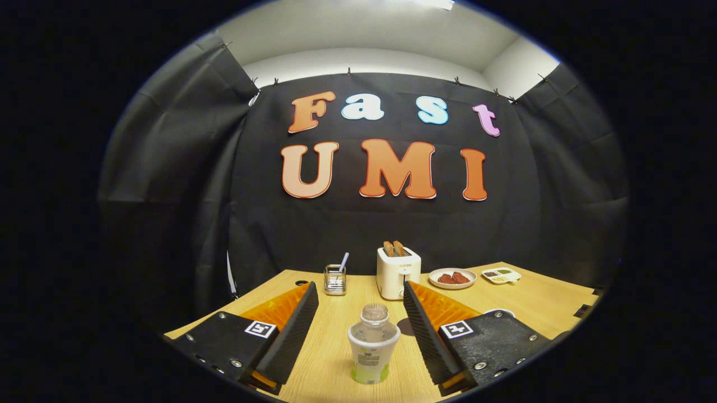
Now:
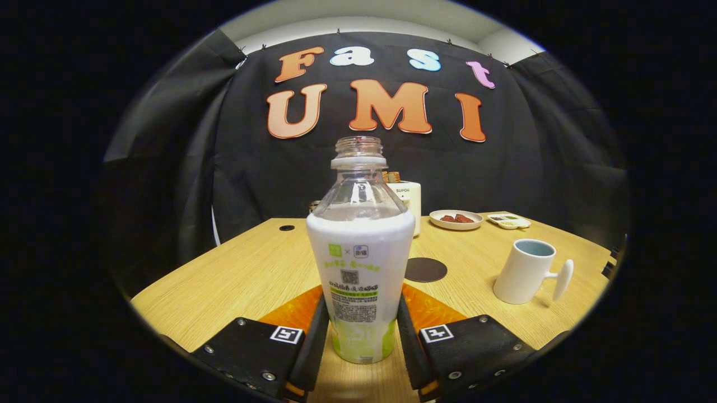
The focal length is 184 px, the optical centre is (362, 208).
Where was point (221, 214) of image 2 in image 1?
[236, 259]
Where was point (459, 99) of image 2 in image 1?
[464, 157]
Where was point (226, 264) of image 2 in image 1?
hidden
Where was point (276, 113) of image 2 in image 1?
[290, 169]
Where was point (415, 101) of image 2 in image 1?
[422, 164]
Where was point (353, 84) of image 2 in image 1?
[363, 144]
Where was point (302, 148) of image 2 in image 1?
[316, 210]
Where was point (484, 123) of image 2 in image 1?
[486, 179]
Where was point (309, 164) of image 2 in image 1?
[322, 225]
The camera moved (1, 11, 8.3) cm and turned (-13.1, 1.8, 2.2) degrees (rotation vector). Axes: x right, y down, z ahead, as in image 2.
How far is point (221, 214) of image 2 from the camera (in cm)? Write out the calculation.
Same point in image 1: (236, 259)
Lens distortion: too large to triangulate
Depth: about 65.3 cm
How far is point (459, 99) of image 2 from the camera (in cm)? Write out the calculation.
Same point in image 1: (464, 157)
Lens distortion: too large to triangulate
Depth: about 64.0 cm
